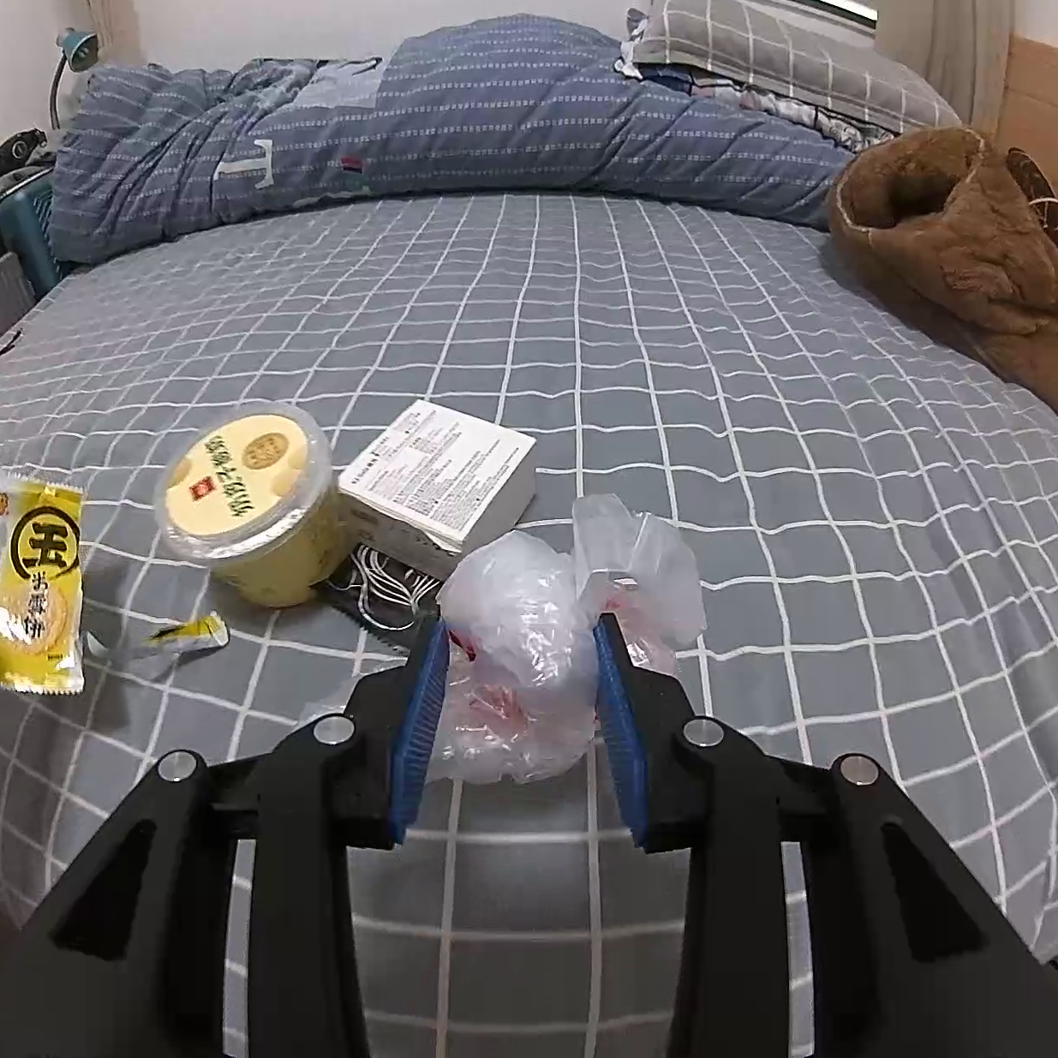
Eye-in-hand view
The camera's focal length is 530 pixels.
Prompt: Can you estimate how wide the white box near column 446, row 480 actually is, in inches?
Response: approximately 3.1 in

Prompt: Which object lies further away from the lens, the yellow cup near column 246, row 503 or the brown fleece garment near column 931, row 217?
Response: the brown fleece garment

